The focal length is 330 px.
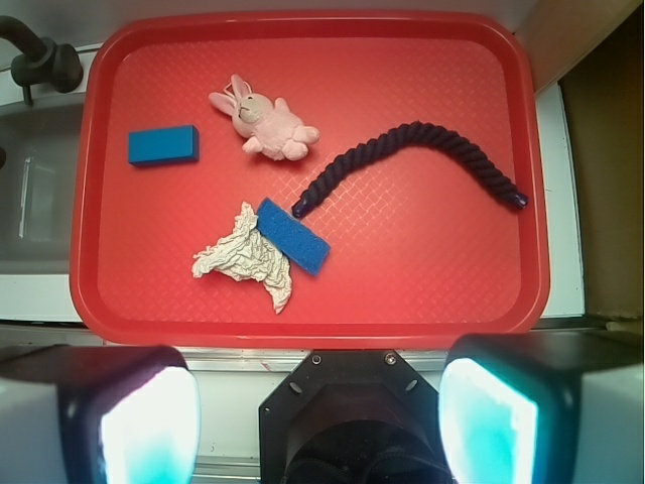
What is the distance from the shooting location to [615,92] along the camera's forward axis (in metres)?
0.242

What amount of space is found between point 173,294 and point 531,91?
14.99 inches

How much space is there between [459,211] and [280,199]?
0.527 ft

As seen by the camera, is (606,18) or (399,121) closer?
(606,18)

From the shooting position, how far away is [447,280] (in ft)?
0.947

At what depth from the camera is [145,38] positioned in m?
0.321

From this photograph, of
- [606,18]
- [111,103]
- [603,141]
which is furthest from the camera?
[111,103]

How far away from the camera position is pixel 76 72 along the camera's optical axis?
0.324 metres

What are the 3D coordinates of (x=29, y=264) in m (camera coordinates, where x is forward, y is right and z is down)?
(0.315, -0.279, 0.018)

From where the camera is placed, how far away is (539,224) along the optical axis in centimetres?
27.8

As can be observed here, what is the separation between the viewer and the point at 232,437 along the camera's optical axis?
0.936 ft

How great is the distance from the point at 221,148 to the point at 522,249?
0.289 metres

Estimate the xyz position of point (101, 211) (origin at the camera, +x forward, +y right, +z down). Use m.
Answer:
(0.309, -0.196, -0.034)

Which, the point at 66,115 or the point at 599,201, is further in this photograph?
the point at 66,115

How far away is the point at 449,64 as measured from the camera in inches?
12.19

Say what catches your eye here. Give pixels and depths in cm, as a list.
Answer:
- block [163, 144]: 29.9 cm
- bunny [264, 122]: 27.7 cm

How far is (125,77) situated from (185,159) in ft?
0.388

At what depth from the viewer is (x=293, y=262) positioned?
0.294 m
